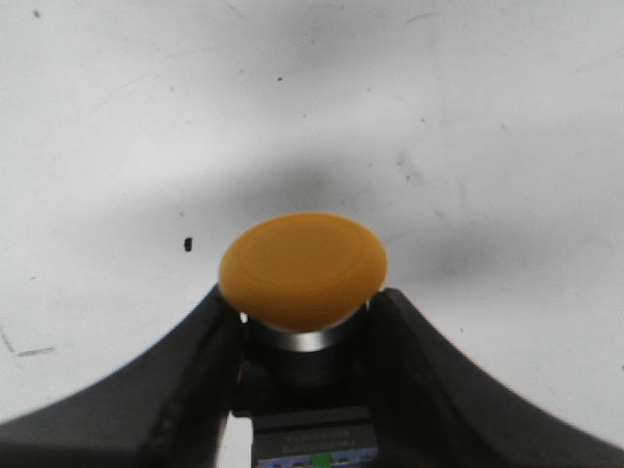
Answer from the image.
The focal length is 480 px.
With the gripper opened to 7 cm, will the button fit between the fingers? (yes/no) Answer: yes
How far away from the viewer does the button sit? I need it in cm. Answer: 10.2 cm
